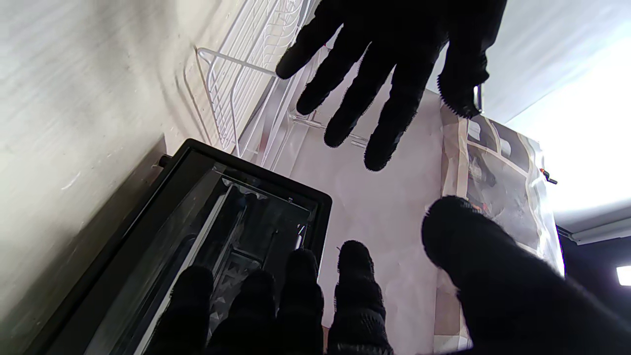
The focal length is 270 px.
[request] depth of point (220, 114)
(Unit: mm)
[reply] 403 mm
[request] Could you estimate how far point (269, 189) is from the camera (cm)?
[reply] 29.2 cm
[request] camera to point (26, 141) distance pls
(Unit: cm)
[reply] 13.2 cm
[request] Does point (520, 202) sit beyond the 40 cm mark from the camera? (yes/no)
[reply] Yes
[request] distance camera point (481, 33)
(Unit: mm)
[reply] 134 mm
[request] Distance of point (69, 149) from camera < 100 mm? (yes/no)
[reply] No
